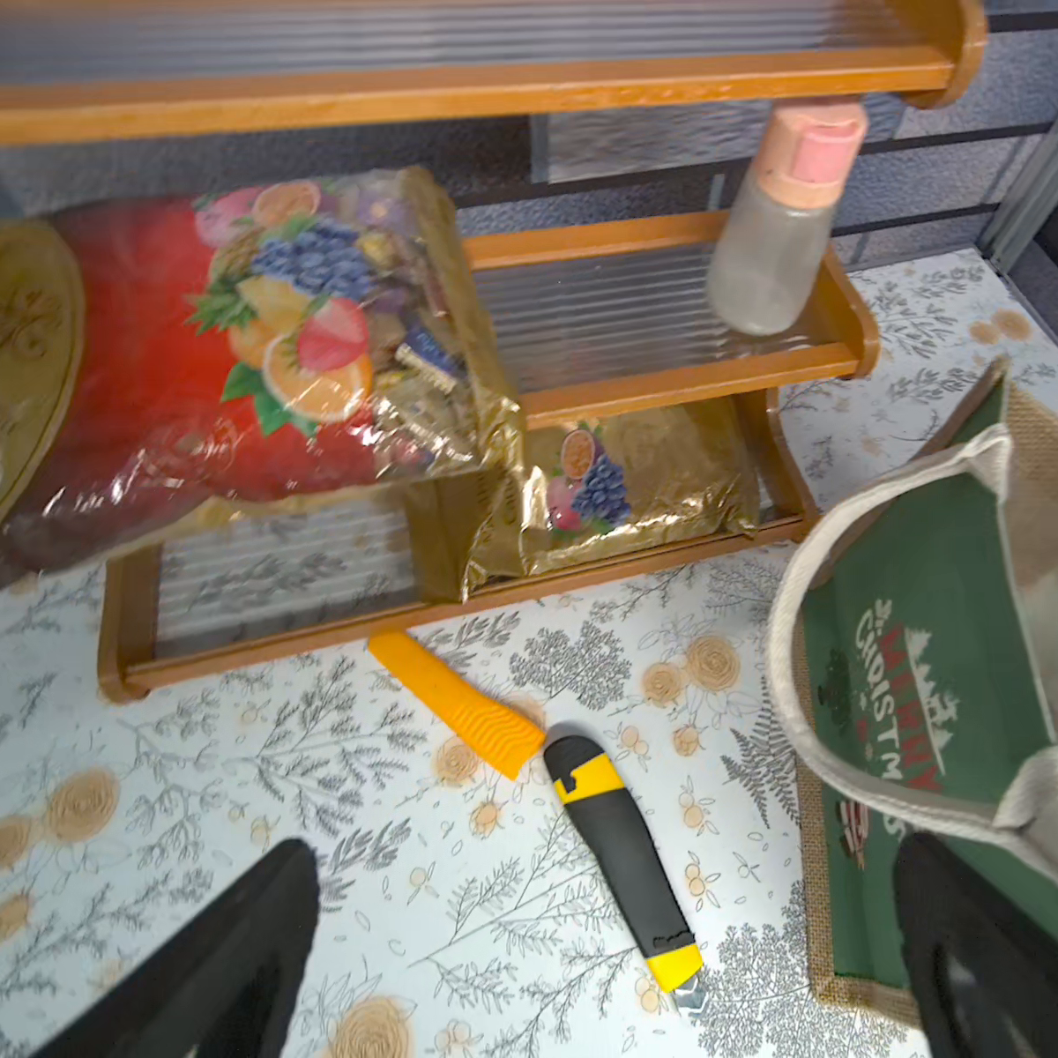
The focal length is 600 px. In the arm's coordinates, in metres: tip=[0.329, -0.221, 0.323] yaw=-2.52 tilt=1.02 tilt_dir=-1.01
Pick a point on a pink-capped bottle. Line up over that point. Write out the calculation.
Pink-capped bottle: at (774, 240)
Spot straight below the gripper: (547, 899)
Gap right in the picture ≈ 0.104 m
Gap up in the picture ≈ 0.286 m
Picture right, in the arm's axes = (cos(yaw), sin(yaw)) = (cos(-2.52), sin(-2.52)) = (-0.813, -0.582)
Picture up, in the arm's axes = (-sin(yaw), cos(yaw)) = (0.582, -0.813)
Move = gap right × picture right + gap up × picture up = 0.104 × (-0.813, -0.582) + 0.286 × (0.582, -0.813) = (0.082, -0.293) m
New position = tip + move = (0.329, -0.221) + (0.082, -0.293) = (0.411, -0.514) m
Length of the move = √(0.082² + (-0.293)²) = 0.304 m
Lined up to begin with (within 0.02 m)? 0.304 ≥ 0.02, so no
